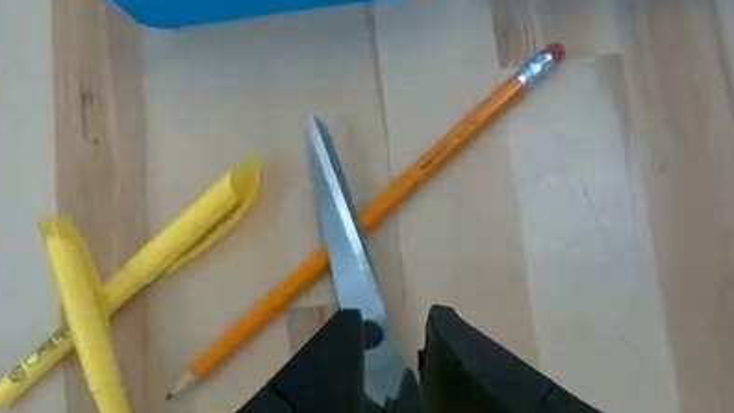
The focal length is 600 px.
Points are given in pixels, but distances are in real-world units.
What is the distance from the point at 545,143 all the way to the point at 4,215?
211mm

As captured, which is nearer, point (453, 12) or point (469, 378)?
point (469, 378)

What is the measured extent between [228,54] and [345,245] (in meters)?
0.090

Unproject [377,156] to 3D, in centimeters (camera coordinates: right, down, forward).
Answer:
(0.3, -1.8, 22.4)

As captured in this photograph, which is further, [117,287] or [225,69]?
[225,69]

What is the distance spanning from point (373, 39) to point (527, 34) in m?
0.057

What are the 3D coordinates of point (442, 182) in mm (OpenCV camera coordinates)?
(27, -9, 221)

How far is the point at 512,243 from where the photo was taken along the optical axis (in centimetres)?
21.5

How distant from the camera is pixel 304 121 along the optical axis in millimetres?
228

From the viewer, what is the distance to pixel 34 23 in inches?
9.68

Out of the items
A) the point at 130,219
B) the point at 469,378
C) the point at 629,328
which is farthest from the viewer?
the point at 130,219

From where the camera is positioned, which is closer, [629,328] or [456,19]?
[629,328]

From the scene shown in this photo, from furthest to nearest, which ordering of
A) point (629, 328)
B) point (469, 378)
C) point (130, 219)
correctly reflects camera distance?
point (130, 219) > point (629, 328) > point (469, 378)

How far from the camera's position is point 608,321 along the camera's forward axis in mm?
208

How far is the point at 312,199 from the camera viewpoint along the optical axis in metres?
0.224

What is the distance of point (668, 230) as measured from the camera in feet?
0.694

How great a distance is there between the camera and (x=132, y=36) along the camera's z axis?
24.1 centimetres

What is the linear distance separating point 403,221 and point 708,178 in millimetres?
106

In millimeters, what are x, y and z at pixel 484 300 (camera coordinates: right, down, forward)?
(41, 33, 212)

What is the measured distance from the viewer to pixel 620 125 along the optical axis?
0.219 meters

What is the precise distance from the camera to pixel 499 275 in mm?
213

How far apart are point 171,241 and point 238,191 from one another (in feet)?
0.100

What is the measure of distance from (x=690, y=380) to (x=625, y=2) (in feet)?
0.443
